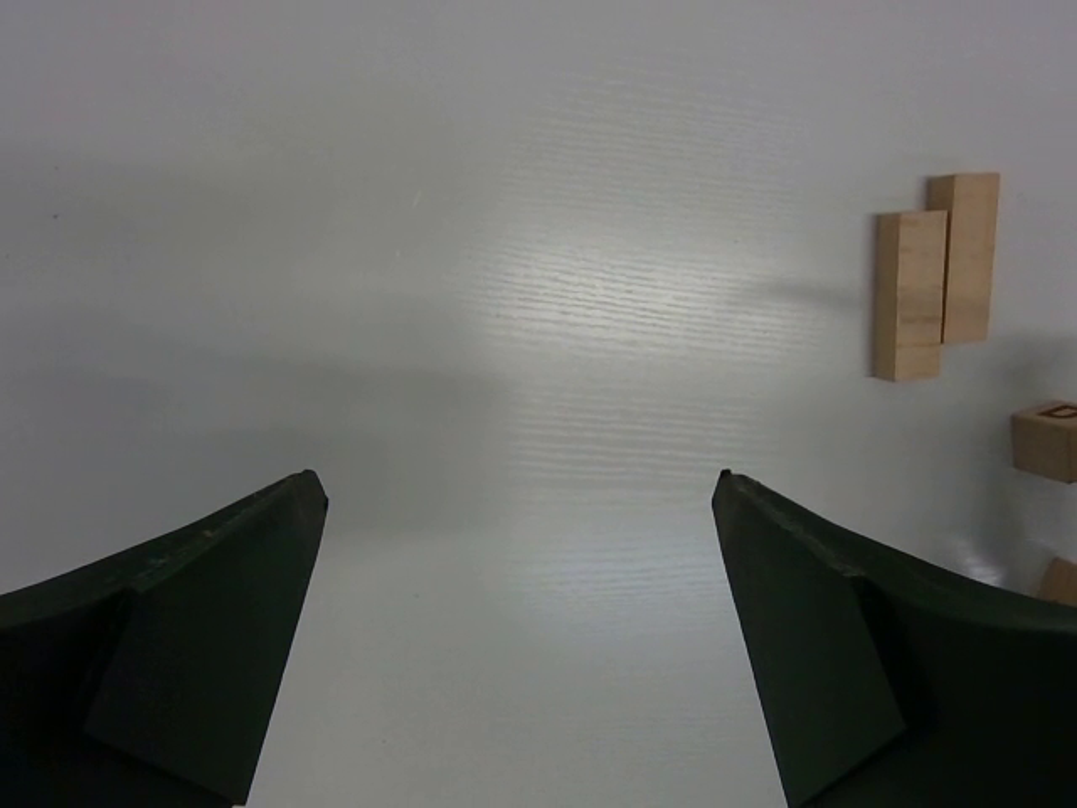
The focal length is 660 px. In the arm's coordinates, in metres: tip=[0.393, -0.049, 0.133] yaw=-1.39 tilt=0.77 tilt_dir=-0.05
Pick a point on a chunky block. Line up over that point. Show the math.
Chunky block: pixel (1045, 430)
Going straight down, the gripper lands at: (460, 413)
Error right in the picture ≈ 0.282 m
Error up in the picture ≈ -0.017 m
Picture right, in the arm's axes = (cos(yaw), sin(yaw)) = (cos(-1.39), sin(-1.39)) = (0.180, -0.984)
Picture up, in the arm's axes = (-sin(yaw), cos(yaw)) = (0.984, 0.180)
Move = error right · picture right + error up · picture up = 0.282 · (0.180, -0.984) + (-0.017) · (0.984, 0.180) = (0.034, -0.281) m
New position = tip + move = (0.393, -0.049) + (0.034, -0.281) = (0.427, -0.330) m
Distance to move = √(0.034² + (-0.281)²) = 0.283 m
Lined up before moving (within 0.02 m)? 0.283 ≥ 0.02, so no
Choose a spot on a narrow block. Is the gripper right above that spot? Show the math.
Narrow block: pixel (911, 239)
Going straight down, the gripper lands at: (460, 413)
Error right in the picture ≈ 0.197 m
Error up in the picture ≈ 0.071 m
Picture right, in the arm's axes = (cos(yaw), sin(yaw)) = (cos(-1.39), sin(-1.39)) = (0.180, -0.984)
Picture up, in the arm's axes = (-sin(yaw), cos(yaw)) = (0.984, 0.180)
Move = error right · picture right + error up · picture up = 0.197 · (0.180, -0.984) + 0.071 · (0.984, 0.180) = (0.105, -0.181) m
New position = tip + move = (0.393, -0.049) + (0.105, -0.181) = (0.498, -0.230) m
Distance to move = √(0.105² + (-0.181)²) = 0.209 m
Lined up (within 0.02 m)? 0.209 ≥ 0.02, so no
